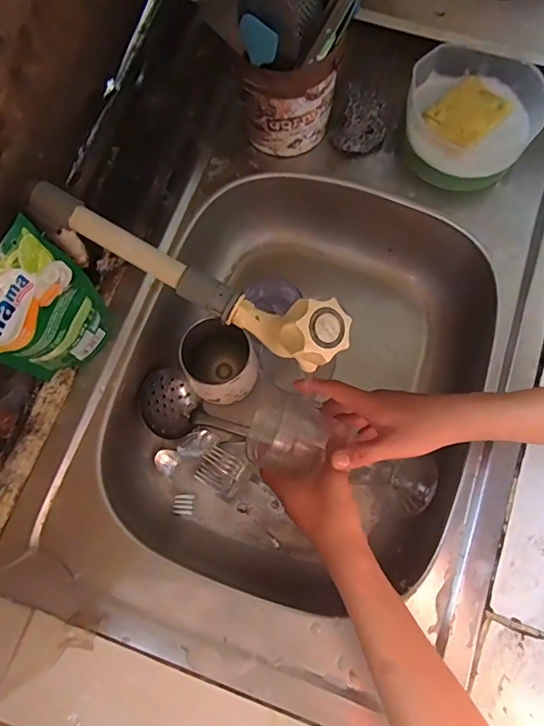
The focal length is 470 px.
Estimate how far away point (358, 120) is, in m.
0.544
